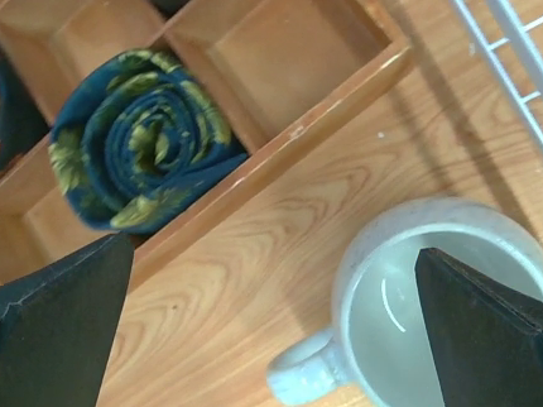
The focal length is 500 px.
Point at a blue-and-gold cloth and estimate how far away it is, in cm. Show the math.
Location: (142, 140)
Opposite edges: (67, 198), (202, 89)
Span in pixels = √((202 − 67)² + (198 − 89)²) = 174 px
Real span ≈ 8.7 cm
Depth = focal length × real span ÷ span in pixels = 500 × 8.7 ÷ 174 = 25.0 cm
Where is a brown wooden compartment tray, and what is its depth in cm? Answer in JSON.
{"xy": [284, 38], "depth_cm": 28.2}
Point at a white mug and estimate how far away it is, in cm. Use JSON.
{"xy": [374, 348], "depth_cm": 21.0}
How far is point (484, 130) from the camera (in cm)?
25.4
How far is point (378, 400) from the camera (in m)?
0.182
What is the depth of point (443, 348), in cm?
12.3
